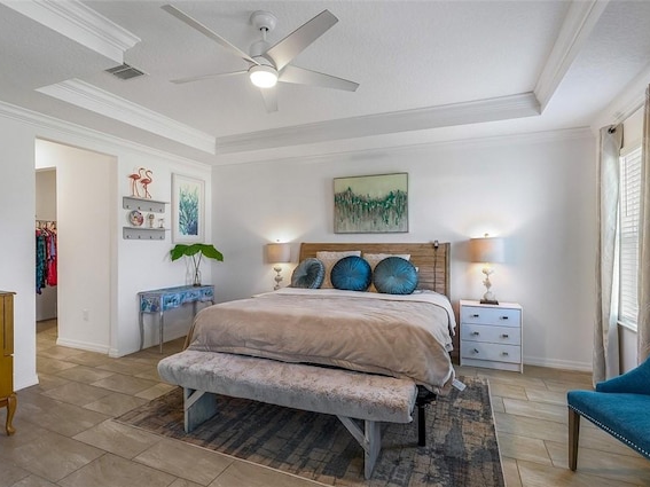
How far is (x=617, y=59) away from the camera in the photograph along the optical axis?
83.6 inches

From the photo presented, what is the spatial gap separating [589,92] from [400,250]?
2.37 meters

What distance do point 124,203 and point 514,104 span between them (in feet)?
14.9

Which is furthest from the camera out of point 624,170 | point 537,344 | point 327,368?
point 537,344

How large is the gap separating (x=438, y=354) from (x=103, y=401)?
2834mm

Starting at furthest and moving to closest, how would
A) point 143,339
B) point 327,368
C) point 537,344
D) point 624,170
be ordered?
point 143,339 > point 537,344 > point 624,170 > point 327,368

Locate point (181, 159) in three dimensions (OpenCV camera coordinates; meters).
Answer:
(-2.11, -1.24, 4.89)

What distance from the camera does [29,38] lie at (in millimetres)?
2086

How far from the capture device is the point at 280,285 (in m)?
4.88

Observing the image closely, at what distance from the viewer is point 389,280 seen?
145 inches

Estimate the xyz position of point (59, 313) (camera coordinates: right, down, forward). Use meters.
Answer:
(-3.62, 0.95, 4.55)

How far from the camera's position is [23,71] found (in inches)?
96.7

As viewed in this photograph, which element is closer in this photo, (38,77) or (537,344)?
(38,77)

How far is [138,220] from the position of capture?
4.23 metres

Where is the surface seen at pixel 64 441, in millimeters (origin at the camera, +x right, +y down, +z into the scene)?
(-1787, 1364, 2295)

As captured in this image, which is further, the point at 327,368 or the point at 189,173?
the point at 189,173

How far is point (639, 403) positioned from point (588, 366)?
2173mm

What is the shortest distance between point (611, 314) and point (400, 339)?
224cm

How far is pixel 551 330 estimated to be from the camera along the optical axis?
3.59 metres

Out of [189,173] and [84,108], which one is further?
[189,173]

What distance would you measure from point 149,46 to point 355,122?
2178mm

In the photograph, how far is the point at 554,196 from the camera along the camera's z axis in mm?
3573

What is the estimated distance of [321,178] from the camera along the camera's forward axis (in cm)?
470
